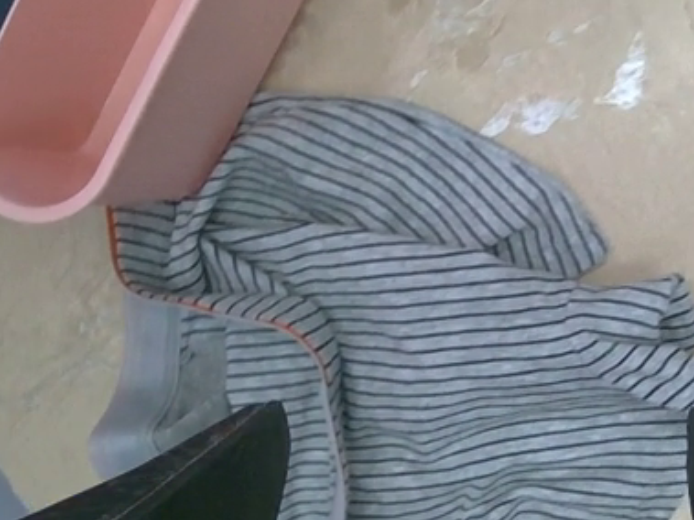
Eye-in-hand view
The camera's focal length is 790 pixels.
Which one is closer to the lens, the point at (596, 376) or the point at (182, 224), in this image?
The point at (596, 376)
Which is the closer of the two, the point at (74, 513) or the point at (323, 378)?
The point at (74, 513)
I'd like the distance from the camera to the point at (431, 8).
Around 31.9 cm
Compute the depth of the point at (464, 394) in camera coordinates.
Around 30.1 cm
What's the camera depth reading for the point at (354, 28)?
Around 32.9 cm
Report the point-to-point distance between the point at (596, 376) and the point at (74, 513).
Around 21.8 cm
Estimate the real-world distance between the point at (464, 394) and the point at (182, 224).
Around 13.4 cm
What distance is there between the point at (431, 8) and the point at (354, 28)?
Around 3.2 cm
